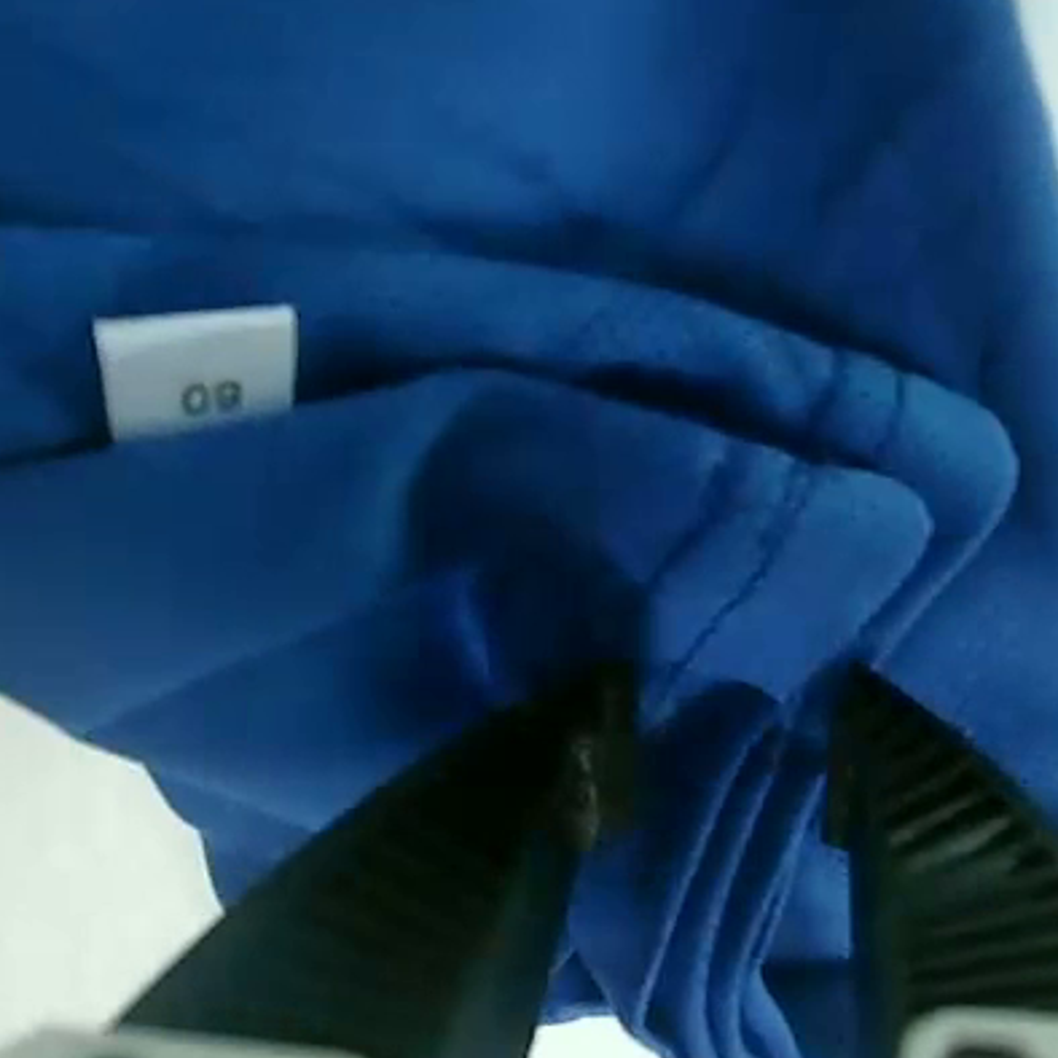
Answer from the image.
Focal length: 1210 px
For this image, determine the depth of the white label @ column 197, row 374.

Approximately 12.7 cm.

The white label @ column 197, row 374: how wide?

roughly 1.2 cm

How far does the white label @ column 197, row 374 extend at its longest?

My estimate is 1.9 cm.

